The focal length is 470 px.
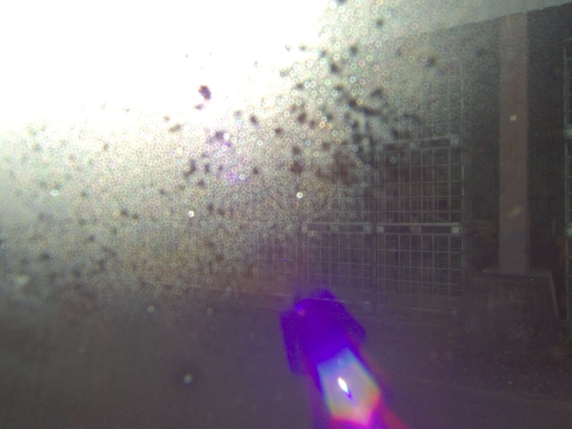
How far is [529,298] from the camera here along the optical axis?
5068mm

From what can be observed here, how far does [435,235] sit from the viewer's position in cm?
799

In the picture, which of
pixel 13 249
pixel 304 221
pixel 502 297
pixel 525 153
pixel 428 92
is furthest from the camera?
pixel 13 249

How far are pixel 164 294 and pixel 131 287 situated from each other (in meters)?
1.07

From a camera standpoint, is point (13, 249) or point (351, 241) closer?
point (351, 241)

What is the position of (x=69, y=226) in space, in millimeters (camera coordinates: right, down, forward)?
(-6719, 366, 14234)

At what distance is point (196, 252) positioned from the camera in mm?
8684

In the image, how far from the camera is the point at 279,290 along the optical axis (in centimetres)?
831

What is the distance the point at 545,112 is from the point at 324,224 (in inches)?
429

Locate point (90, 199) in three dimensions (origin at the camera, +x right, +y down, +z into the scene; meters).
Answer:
(-7.14, -0.54, 16.75)

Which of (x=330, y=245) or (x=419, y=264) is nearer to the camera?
(x=419, y=264)

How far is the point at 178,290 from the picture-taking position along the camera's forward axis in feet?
28.7

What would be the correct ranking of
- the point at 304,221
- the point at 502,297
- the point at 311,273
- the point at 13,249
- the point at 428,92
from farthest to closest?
1. the point at 13,249
2. the point at 304,221
3. the point at 311,273
4. the point at 428,92
5. the point at 502,297

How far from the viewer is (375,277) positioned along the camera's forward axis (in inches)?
278

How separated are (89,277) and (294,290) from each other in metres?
5.38

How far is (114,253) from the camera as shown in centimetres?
1040

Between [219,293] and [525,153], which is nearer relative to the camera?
[525,153]

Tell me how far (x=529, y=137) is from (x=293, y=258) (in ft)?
15.9

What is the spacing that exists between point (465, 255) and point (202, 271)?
484 centimetres

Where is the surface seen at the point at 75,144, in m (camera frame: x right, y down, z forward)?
(-9.91, -3.18, 21.59)

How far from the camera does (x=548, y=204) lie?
18.5m

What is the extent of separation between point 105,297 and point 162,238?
67.2 inches

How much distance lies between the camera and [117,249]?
10.3 m
